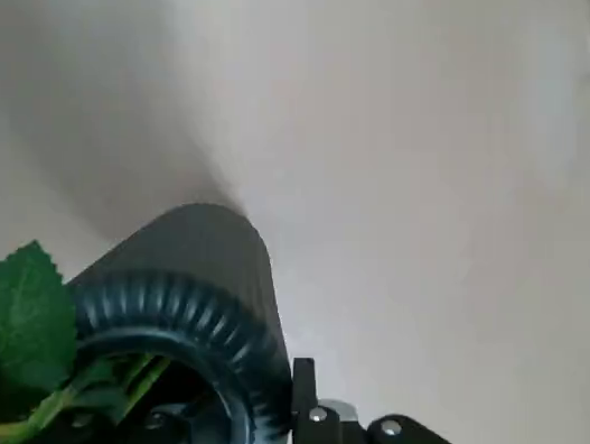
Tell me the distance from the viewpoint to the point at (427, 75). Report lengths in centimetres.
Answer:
35.4 cm
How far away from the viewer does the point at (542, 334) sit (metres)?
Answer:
0.407 m
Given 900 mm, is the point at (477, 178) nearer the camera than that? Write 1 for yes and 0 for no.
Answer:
1
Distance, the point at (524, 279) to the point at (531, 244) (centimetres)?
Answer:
3.3 cm
